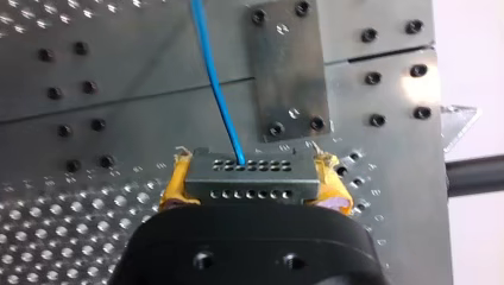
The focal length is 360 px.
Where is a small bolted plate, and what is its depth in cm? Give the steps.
Pixel: (284, 33)
Endpoints: (254, 74), (323, 65)
Size in the image = √((323 - 254)² + (74 - 65)²) = 70 px
Real size ≈ 5.3 cm
Depth = focal length · real size / size in the image = 360 · 5.3 / 70 = 27.3 cm
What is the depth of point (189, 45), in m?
0.276
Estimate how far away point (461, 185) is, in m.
0.299
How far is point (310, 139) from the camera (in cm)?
28.2
